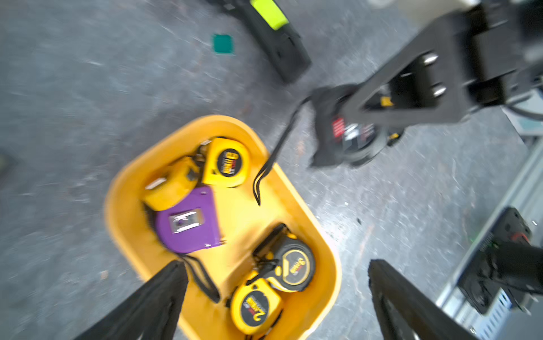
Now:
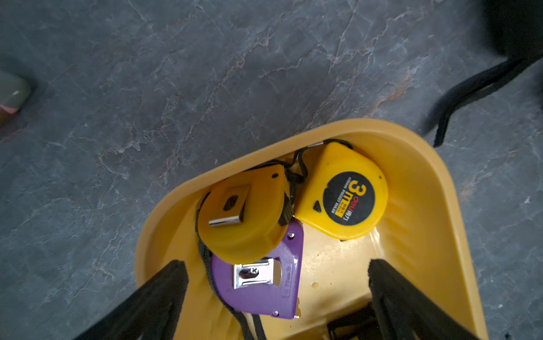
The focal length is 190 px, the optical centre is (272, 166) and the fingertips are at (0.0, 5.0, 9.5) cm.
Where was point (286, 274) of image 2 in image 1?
[208, 217]
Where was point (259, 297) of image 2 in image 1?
[193, 236]
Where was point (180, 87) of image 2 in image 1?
[118, 135]
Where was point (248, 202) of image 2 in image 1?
[169, 172]
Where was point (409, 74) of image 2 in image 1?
[249, 98]
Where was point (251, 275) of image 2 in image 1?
[184, 223]
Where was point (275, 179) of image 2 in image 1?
[184, 161]
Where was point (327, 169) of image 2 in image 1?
[214, 151]
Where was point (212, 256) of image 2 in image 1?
[154, 213]
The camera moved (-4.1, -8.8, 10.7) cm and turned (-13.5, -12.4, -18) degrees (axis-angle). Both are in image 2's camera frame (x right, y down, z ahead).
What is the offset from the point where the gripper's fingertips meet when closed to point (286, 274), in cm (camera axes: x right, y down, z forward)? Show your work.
Match in image 1: (208, 217)
Lens distortion: small
With the camera's turn undone = (208, 217) rotated by (13.5, 12.4, 18) degrees = (247, 156)
Disparity in y = 156 - 274 = -118 px
Pixels from centre = 156 - 166 = -10 px
Depth = (focal length * move down - pixels from centre * move ahead) / disparity = (190 * (-8.8) - (-10) * 10.7) / (-118) = (-1672 - (-107)) / (-118) = -1565 / (-118) = 13.3 cm
Right of the camera: about 1.0 cm
Down from the camera: about 7.2 cm
From the fingertips = (right, down, depth) - fingertips = (1.0, 7.2, 13.3) - (0.0, 5.0, 9.5) = (1.0, 2.2, 3.8) cm
Would closing now pinch that exact spot? no
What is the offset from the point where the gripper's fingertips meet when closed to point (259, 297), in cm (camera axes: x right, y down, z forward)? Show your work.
Match in image 1: (193, 236)
Lens distortion: small
With the camera's turn undone = (193, 236) rotated by (13.5, 12.4, 18) degrees = (231, 168)
Disparity in y = 168 - 297 = -129 px
Pixels from centre = 168 - 166 = 2 px
Depth = (focal length * move down - pixels from centre * move ahead) / disparity = (190 * (-8.8) - 2 * 10.7) / (-129) = (-1672 - 21.4) / (-129) = -1693.4 / (-129) = 13.1 cm
Right of the camera: about -0.9 cm
Down from the camera: about 8.5 cm
From the fingertips = (right, down, depth) - fingertips = (-0.9, 8.5, 13.1) - (0.0, 5.0, 9.5) = (-0.9, 3.5, 3.6) cm
Would closing now pinch that exact spot? no
